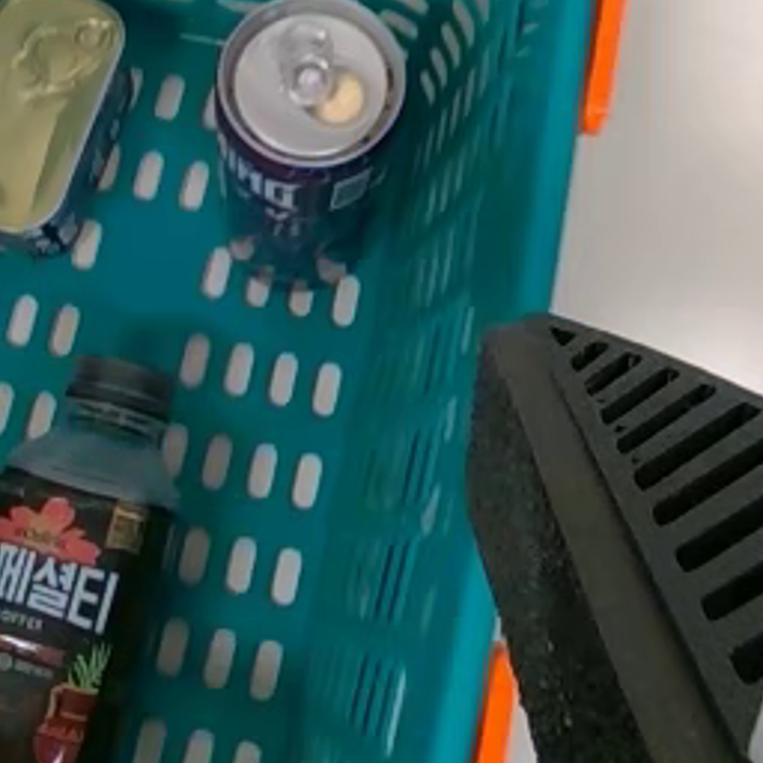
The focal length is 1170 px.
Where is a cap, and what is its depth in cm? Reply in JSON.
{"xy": [111, 380], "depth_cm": 41.8}
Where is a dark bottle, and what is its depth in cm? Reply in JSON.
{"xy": [46, 645], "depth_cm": 38.2}
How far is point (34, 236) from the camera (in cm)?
45.4
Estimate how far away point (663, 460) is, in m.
0.095
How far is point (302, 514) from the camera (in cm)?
45.8
